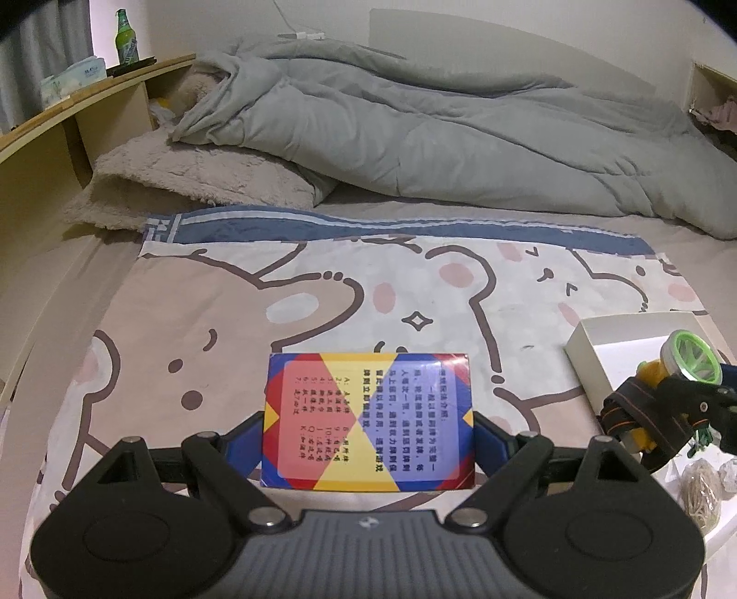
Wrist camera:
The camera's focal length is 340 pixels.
A straight line from the grey duvet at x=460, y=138 to the bear-print mat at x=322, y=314 would be 0.475 m long.
From one end to the other, the colourful card box is roughly 0.083 m.
Relative to the camera, the grey duvet sits at a depth of 0.589 m.
